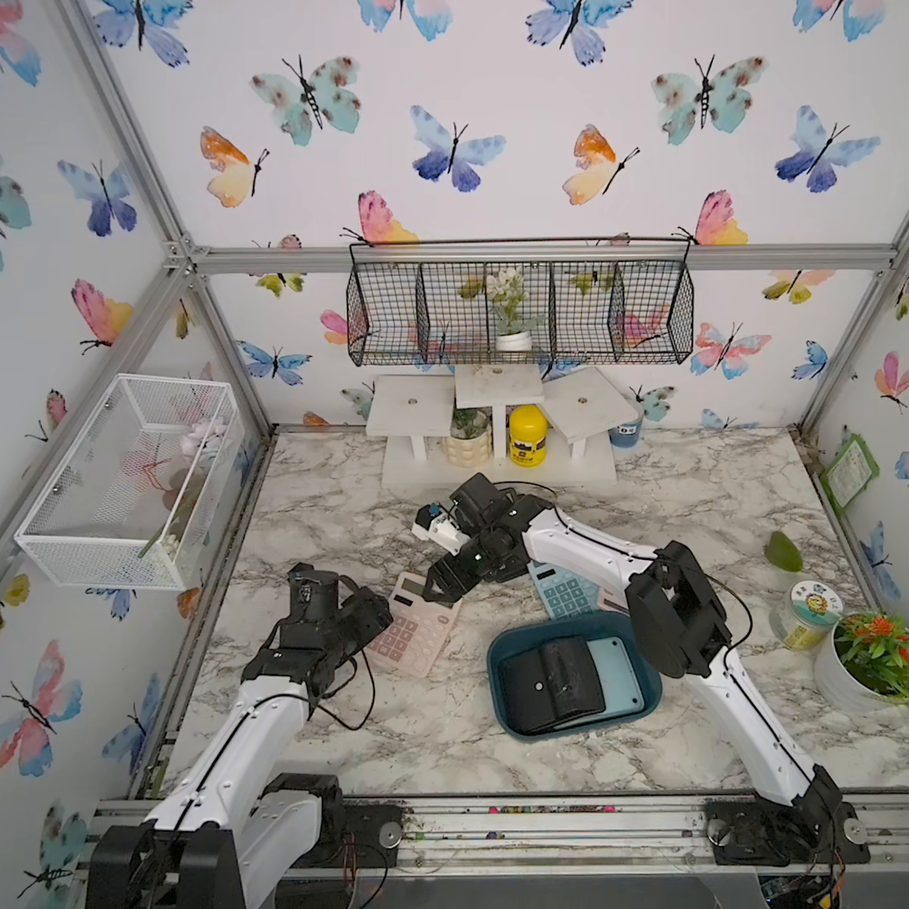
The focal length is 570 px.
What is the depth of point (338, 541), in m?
1.059
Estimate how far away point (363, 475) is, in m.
1.156
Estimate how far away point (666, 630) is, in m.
0.603
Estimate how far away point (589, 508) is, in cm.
110.4
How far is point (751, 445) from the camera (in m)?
1.207
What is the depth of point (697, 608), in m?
0.634
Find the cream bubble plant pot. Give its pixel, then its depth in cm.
(469, 443), 110.0 cm
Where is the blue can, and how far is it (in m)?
(626, 435), 1.168 m
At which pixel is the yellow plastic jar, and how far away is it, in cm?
(528, 426), 107.2 cm
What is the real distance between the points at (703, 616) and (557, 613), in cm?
33.5
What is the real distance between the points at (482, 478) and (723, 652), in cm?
39.2
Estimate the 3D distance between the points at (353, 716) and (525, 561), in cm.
36.9
